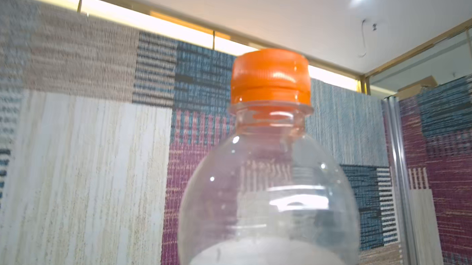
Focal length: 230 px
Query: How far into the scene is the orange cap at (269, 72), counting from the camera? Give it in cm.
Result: The orange cap at (269, 72) sits about 9.2 cm away.
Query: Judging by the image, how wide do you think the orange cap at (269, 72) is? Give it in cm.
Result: Around 2.0 cm across.
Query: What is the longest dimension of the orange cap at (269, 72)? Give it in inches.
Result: About 1.3 in.
